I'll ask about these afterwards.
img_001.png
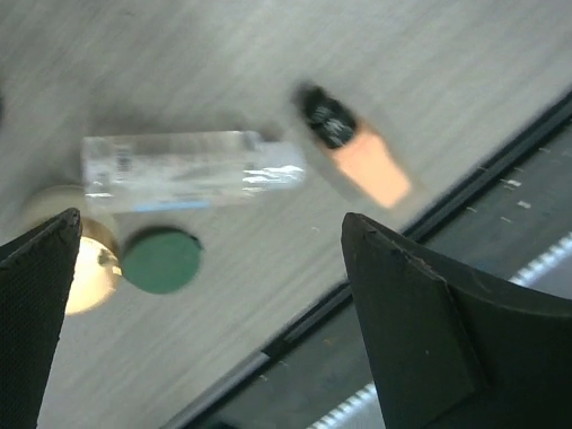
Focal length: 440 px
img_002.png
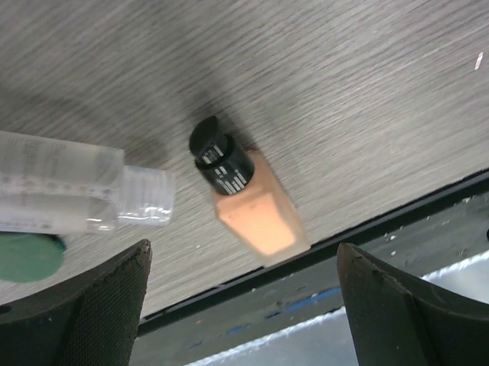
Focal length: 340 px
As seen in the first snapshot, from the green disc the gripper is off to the right.
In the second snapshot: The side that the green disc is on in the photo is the left.
